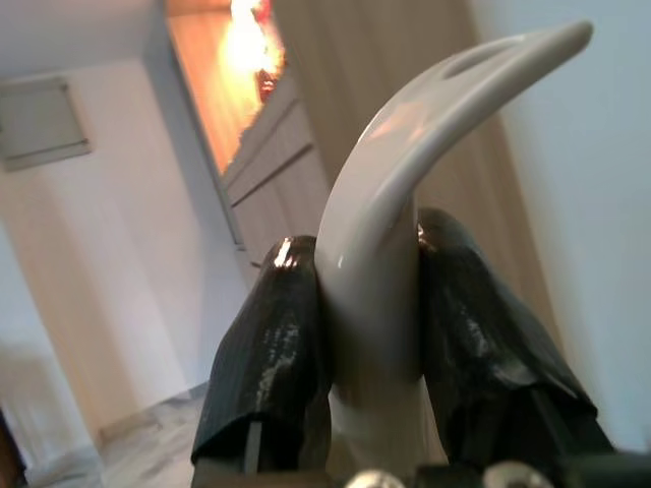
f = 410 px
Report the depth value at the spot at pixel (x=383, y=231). About 6.7 cm.
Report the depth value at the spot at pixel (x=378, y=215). About 6.8 cm.
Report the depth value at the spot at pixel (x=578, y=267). About 82.4 cm.
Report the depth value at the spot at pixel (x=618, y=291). About 76.2 cm.
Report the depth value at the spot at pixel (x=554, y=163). About 80.2 cm.
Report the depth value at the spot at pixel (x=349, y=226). About 7.1 cm.
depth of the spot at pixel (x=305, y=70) About 77.9 cm.
